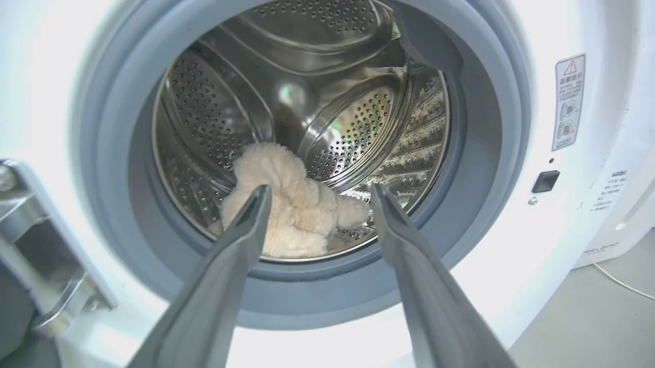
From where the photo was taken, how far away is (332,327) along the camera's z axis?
293 mm

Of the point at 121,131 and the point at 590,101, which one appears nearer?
the point at 121,131

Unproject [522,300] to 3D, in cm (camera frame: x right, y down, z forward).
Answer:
(25.1, 15.6, 30.7)

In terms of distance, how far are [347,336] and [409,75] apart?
49.0 cm

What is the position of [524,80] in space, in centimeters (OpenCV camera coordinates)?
(14.2, -6.9, 17.2)

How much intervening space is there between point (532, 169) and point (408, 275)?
0.752 ft

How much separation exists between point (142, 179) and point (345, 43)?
0.418 metres

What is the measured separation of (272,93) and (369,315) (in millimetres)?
425

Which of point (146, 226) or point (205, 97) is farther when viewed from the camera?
point (205, 97)

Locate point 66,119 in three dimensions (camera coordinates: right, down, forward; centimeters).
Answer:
(-14.6, -3.3, 13.6)

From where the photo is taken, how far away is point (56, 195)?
156 millimetres

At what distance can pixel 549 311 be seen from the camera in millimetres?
606

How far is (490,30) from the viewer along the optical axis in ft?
0.489

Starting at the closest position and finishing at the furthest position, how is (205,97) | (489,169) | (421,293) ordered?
(421,293) < (489,169) < (205,97)

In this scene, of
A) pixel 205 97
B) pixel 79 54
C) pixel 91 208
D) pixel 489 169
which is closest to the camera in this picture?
pixel 79 54

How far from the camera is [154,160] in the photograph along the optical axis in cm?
23.2

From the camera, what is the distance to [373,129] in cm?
59.7

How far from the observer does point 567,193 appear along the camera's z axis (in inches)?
9.31

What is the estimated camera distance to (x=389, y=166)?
0.571 metres

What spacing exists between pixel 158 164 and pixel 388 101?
0.479 m

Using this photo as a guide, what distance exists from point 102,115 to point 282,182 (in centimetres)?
24.5

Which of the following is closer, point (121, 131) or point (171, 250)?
point (121, 131)

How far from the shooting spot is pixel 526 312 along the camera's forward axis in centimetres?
33.1
